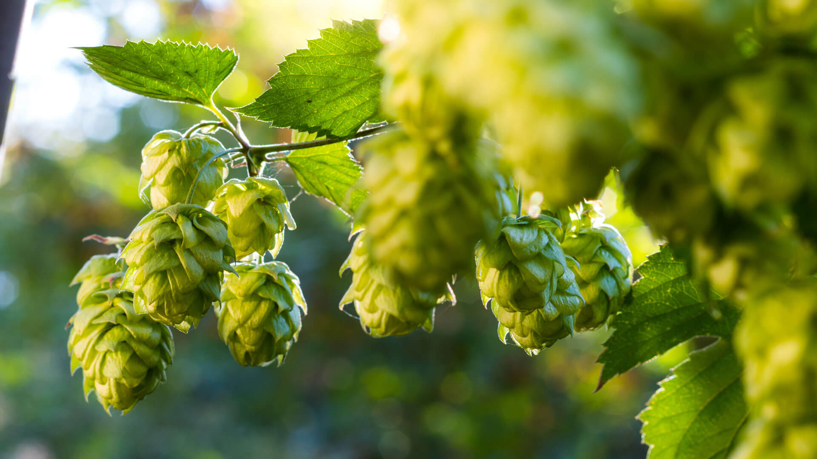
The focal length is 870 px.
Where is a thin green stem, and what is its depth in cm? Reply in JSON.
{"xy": [314, 142], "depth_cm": 26.6}
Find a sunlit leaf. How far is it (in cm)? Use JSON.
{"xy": [164, 69], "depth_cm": 27.4}
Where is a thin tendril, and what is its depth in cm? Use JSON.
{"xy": [204, 167], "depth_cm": 25.9}
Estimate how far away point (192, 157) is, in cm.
26.3
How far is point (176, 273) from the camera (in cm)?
23.2
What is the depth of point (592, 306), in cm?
24.0
